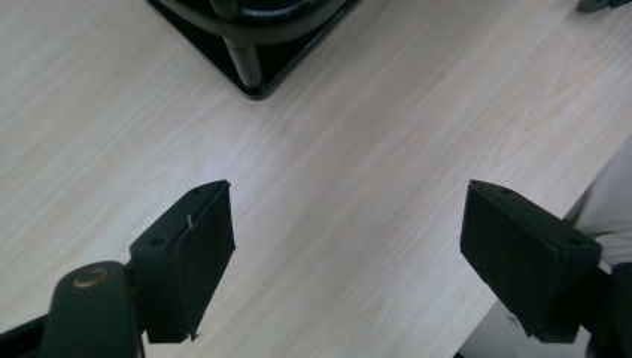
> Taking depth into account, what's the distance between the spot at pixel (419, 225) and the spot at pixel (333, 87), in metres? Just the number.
0.13
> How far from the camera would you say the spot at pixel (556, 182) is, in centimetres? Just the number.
26
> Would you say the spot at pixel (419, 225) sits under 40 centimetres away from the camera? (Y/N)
Y.
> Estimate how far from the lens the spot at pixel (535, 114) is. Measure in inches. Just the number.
10
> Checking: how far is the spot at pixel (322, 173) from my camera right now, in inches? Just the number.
10
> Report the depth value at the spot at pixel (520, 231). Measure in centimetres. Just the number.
7
